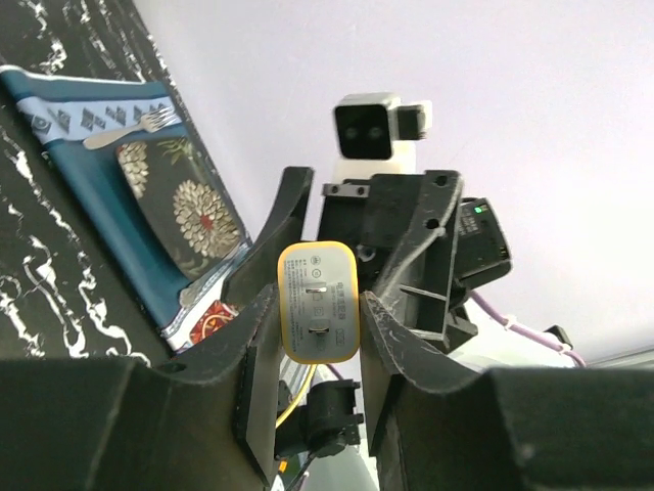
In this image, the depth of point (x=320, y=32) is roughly 71.3 cm.
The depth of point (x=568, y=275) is 78.6 cm.
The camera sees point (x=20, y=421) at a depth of 3.1 cm.
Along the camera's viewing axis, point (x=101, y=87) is 52.6 cm out.
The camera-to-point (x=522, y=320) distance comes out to 84.2 cm.
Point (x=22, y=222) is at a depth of 36.0 cm.
